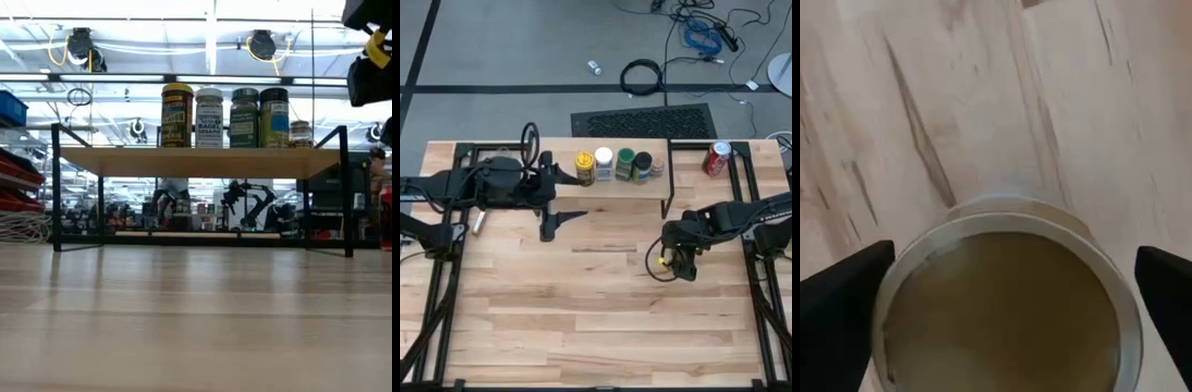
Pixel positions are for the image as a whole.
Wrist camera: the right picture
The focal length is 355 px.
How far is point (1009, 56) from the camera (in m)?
0.17
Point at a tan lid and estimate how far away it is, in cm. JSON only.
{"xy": [1003, 311], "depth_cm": 7.5}
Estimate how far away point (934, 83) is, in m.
0.18
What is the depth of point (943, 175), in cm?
18.4
